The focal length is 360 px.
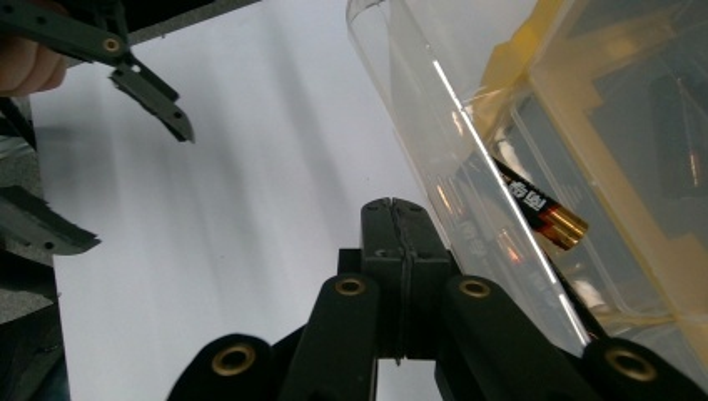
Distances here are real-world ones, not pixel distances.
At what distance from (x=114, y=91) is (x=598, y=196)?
37.8 centimetres

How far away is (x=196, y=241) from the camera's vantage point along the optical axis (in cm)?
28.1

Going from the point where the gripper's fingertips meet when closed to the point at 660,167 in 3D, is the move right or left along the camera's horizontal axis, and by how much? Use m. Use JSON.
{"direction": "right", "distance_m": 0.120}

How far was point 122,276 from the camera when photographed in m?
0.28

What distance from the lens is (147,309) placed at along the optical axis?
26.8cm

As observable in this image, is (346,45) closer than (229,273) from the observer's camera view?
No

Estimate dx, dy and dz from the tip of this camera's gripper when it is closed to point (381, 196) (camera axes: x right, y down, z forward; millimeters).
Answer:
(13, -10, 169)

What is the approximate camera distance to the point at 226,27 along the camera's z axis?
338mm

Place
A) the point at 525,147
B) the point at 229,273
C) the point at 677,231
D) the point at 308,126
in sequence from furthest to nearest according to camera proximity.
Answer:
the point at 308,126
the point at 229,273
the point at 525,147
the point at 677,231

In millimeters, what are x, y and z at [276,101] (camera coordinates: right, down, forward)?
(-67, -86, 314)

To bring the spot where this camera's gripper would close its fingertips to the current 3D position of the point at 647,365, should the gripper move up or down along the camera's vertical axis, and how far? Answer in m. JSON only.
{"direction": "down", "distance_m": 0.018}

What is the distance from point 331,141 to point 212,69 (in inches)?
5.21

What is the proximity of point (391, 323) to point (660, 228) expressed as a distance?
5.17 inches

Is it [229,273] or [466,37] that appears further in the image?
[466,37]

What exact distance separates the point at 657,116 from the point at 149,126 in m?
0.35

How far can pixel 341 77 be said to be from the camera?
316 mm

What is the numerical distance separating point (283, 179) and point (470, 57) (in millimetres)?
189

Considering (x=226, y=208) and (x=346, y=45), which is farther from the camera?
(x=346, y=45)

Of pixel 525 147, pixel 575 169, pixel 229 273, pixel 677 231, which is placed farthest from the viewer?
pixel 229 273

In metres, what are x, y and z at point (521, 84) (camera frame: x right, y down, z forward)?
(0.081, -0.056, 0.175)

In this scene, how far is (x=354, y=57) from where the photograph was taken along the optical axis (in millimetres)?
321

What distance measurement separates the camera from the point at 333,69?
31.9 cm

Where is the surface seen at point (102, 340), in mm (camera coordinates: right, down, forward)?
(-183, 102, 263)

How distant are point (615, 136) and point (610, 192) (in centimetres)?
2.7

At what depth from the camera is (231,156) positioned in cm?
30.1

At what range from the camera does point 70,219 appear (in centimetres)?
29.2

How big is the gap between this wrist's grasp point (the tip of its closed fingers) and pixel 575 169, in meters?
0.11
